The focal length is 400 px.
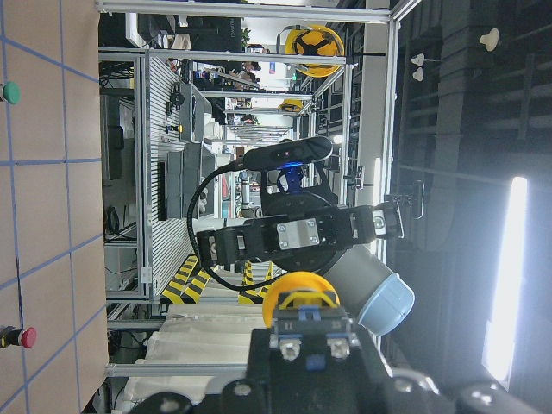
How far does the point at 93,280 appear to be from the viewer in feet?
3.85

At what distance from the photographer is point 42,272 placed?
0.92 metres

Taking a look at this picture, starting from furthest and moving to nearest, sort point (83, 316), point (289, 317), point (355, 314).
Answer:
point (83, 316) → point (355, 314) → point (289, 317)

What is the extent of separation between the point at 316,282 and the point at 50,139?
0.96 m

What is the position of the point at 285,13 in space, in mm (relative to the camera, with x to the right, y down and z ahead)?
(9, -575, 1199)

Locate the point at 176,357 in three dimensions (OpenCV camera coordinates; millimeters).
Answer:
(-481, 681, 1821)

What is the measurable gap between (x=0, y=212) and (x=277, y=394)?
84.5 cm

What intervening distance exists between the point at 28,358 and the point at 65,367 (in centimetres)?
17.6

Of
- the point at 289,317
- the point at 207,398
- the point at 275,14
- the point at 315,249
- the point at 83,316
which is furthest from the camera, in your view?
the point at 275,14

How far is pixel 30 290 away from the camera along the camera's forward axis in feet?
2.86

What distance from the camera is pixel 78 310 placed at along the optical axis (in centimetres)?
108.3

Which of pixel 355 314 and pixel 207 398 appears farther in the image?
pixel 355 314

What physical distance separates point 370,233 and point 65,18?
40.83 inches

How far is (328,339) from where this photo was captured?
13.6cm

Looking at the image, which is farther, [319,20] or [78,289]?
[319,20]

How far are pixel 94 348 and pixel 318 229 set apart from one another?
1114 millimetres

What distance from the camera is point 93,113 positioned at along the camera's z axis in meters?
1.16

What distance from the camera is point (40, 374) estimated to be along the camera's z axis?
35.91 inches

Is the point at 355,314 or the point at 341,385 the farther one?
the point at 355,314

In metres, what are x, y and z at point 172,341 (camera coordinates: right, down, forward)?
(-0.523, 0.639, 1.904)

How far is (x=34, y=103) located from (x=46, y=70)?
99mm

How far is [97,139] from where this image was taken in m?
1.18

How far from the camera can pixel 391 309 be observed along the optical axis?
457mm
